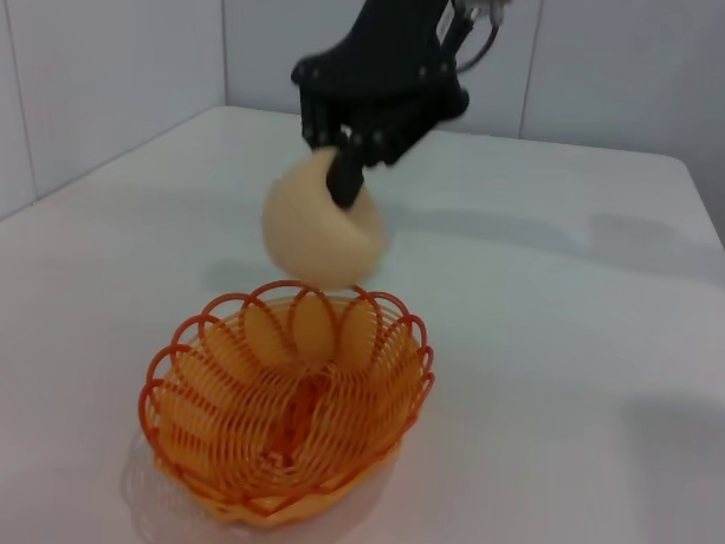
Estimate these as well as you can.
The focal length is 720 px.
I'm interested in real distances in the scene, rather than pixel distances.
A straight line from pixel (499, 186) to pixel (195, 260) would be 32.7 cm long.
A straight line from pixel (66, 238) to pixel (363, 406) would be 30.4 cm long.
A straight line from pixel (43, 72) to pixel (323, 392) would be 39.2 cm long.
Between pixel (499, 186) and pixel (66, 238), the greater distance from the camera belongs to pixel (499, 186).
The camera is separated from pixel (323, 392) by 37.3 cm.
